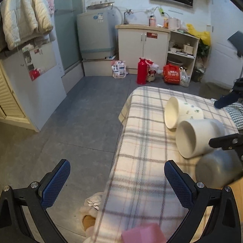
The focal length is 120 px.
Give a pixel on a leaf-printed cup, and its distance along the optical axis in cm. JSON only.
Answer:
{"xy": [182, 112], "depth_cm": 21.4}

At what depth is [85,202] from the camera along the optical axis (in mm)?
419

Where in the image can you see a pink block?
(143,233)

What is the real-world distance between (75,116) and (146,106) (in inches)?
35.13

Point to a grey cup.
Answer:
(216, 168)

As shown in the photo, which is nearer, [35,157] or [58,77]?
[35,157]

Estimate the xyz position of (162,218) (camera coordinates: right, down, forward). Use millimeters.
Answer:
(67, 150, 124)

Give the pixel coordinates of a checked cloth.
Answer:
(241, 116)

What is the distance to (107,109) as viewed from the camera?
1.10 m

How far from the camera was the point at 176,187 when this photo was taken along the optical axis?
7.7cm

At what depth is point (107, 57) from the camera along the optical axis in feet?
4.86

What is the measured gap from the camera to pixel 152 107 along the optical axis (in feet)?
1.01

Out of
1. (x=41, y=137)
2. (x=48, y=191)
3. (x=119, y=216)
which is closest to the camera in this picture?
(x=48, y=191)

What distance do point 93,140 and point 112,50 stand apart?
132.5cm

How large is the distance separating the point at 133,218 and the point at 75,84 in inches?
66.55

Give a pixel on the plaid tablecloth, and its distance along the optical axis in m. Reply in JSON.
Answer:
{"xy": [139, 149], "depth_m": 0.217}

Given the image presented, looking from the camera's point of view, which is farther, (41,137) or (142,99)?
(41,137)

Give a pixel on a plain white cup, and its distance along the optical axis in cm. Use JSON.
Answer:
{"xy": [195, 136], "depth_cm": 15.8}

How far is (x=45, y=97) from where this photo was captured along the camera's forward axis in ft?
3.07

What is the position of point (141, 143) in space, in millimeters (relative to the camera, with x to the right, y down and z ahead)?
(40, 43, 227)

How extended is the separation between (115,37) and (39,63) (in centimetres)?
117.3

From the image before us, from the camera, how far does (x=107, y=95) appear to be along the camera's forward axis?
1.28 meters

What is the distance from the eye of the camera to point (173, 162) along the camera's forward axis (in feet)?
0.32
